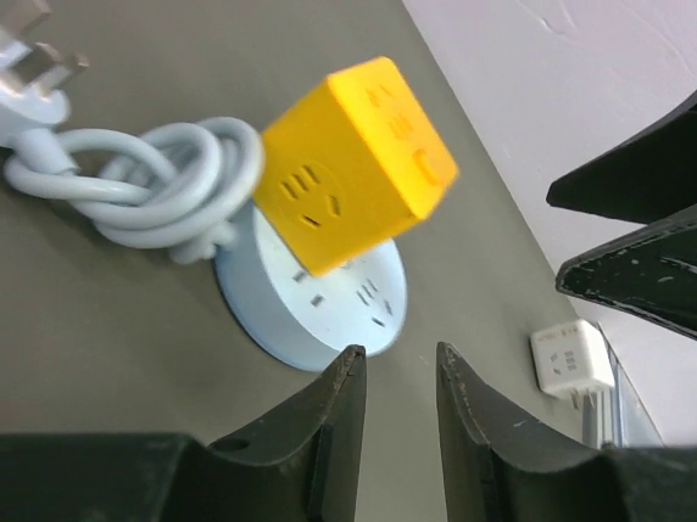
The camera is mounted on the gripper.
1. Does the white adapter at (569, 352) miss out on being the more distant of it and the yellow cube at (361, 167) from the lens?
no
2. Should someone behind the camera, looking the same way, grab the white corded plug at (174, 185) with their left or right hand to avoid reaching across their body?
left
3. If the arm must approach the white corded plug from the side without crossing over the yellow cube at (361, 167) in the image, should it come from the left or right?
left
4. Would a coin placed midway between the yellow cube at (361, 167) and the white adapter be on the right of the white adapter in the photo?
no
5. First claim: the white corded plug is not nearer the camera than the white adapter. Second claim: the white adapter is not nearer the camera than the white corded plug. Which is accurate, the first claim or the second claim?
the second claim
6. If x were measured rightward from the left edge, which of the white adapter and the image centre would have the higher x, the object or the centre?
the object
